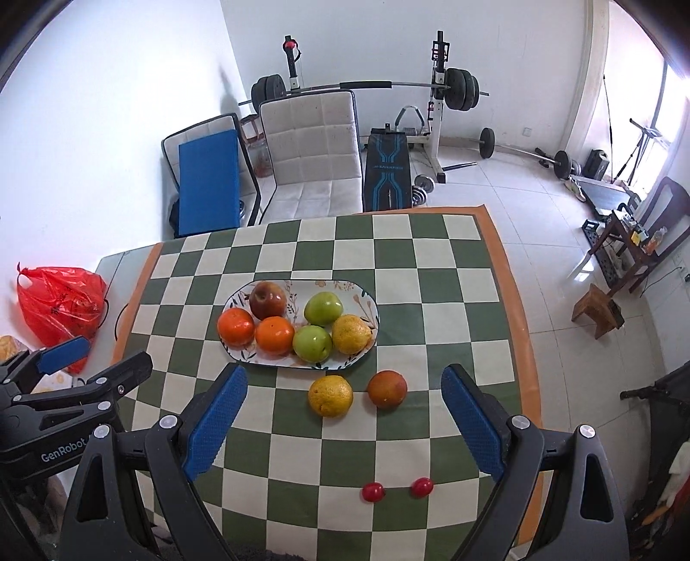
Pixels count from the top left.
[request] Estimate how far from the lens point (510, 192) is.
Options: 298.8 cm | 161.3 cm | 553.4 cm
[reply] 161.3 cm
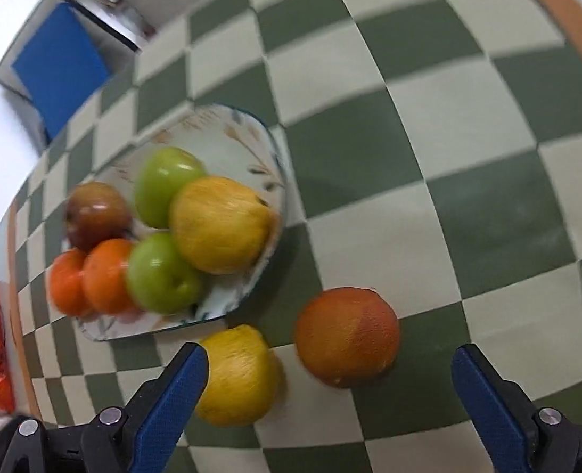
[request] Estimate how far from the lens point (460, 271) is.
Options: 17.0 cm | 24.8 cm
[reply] 17.0 cm
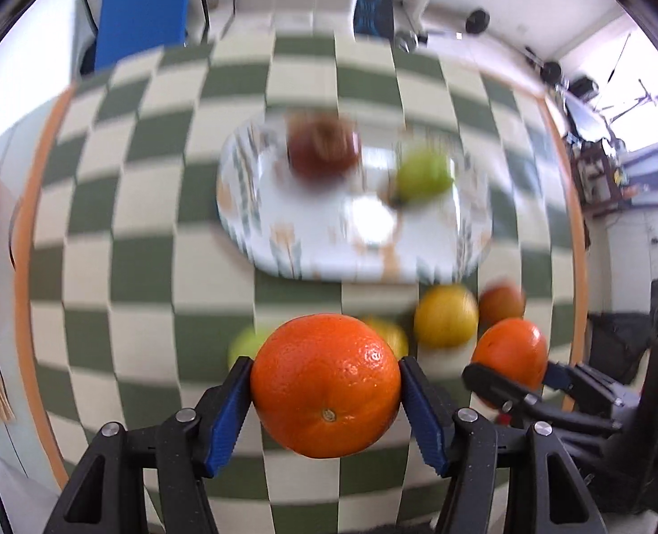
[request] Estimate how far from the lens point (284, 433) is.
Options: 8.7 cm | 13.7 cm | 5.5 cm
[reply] 8.7 cm
